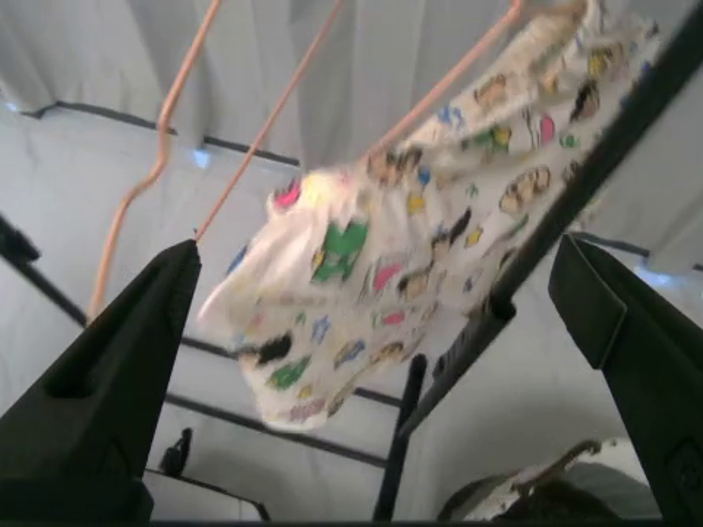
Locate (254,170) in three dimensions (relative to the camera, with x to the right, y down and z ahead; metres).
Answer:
(-0.298, -0.283, 1.443)

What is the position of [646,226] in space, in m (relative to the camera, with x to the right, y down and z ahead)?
(0.797, -0.101, 1.295)

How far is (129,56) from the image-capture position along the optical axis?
131.1 centimetres

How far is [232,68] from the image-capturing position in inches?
49.49

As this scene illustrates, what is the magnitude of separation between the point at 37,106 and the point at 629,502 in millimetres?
1882

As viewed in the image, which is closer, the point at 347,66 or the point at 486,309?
the point at 486,309

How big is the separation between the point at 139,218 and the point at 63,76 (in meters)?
0.538

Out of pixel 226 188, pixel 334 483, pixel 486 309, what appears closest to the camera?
pixel 486 309

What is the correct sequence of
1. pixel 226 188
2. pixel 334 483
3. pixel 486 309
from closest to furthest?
pixel 486 309
pixel 334 483
pixel 226 188

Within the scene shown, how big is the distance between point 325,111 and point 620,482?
1.047 meters

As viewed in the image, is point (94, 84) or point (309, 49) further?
point (94, 84)

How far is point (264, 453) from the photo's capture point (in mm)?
1081

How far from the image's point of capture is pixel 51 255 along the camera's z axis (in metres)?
1.285

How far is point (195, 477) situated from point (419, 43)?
43.06 inches

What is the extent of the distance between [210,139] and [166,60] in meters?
0.272

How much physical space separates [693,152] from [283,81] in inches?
38.83

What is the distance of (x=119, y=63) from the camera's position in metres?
1.352

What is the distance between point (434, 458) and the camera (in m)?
1.114

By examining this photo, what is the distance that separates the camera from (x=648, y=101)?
264 millimetres

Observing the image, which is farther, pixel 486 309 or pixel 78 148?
pixel 78 148

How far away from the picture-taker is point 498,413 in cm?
116.9

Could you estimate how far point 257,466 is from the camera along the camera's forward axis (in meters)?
1.068

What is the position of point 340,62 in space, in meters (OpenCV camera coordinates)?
(-0.028, -0.488, 1.150)
